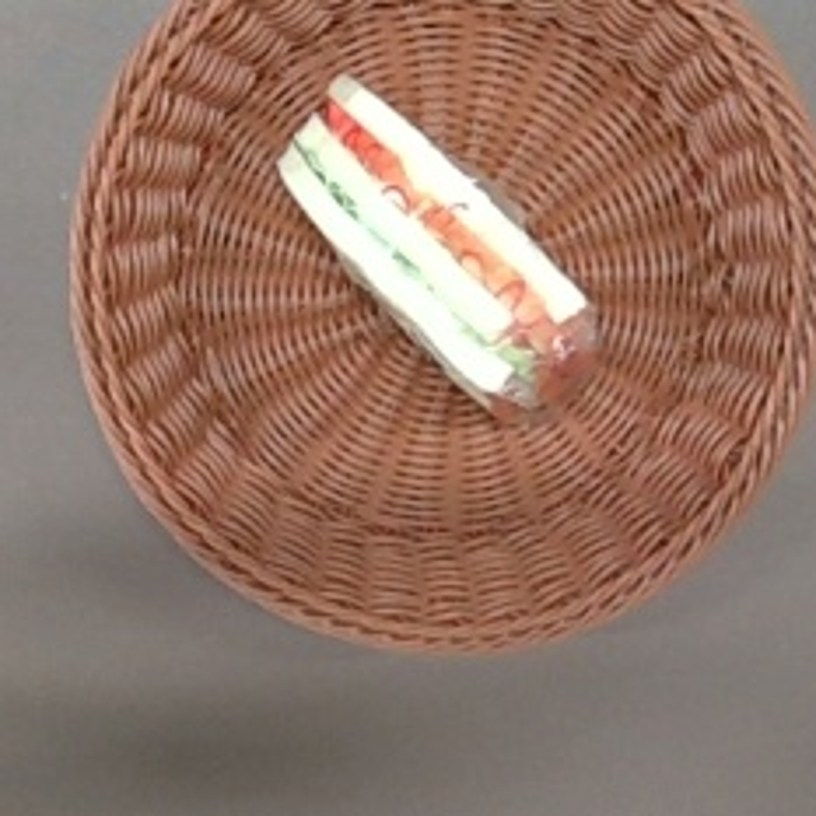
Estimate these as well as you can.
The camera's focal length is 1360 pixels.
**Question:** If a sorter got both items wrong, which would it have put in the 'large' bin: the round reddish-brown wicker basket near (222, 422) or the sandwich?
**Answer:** The sandwich

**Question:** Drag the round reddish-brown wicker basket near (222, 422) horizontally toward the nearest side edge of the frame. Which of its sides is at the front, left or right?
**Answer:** Left

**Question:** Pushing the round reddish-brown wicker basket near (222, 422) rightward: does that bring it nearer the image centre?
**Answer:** Yes

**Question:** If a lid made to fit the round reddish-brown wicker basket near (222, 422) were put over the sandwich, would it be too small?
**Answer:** No

